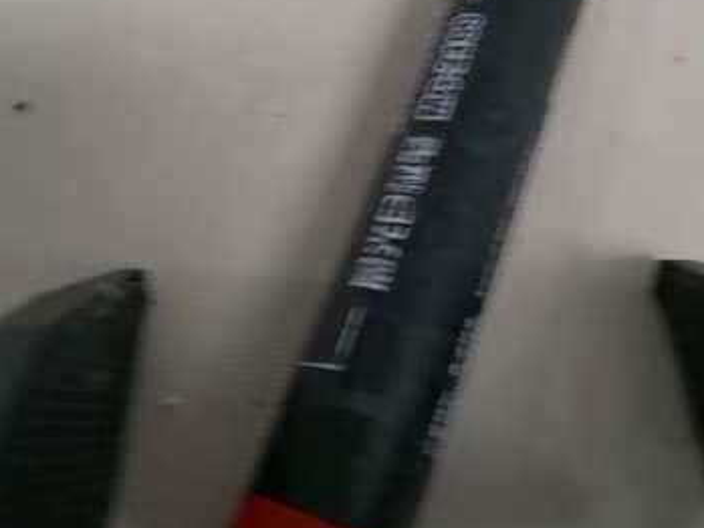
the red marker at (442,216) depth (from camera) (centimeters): 9
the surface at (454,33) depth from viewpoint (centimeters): 10
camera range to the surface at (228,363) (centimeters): 10
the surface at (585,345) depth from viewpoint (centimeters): 10
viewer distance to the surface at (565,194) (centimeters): 11
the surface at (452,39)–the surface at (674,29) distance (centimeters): 4
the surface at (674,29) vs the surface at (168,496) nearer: surface at (168,496)
